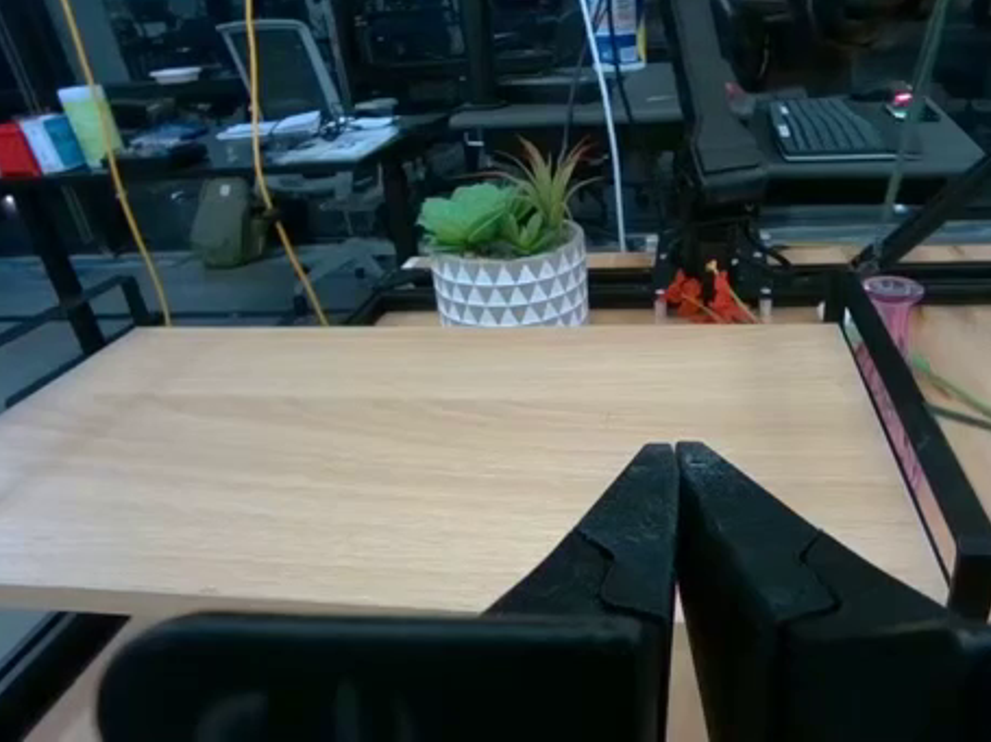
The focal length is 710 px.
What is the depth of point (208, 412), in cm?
32.6
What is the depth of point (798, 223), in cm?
101.4
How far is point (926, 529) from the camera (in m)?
0.225
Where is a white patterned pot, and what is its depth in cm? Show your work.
Position in the image: (525, 292)
Endpoints: (434, 274), (586, 274)
Size in the image = 586 - 434 = 152 px
Real size ~ 12.6 cm
Depth = focal length * real size / size in the image = 710 * 12.6 / 152 = 58.9 cm
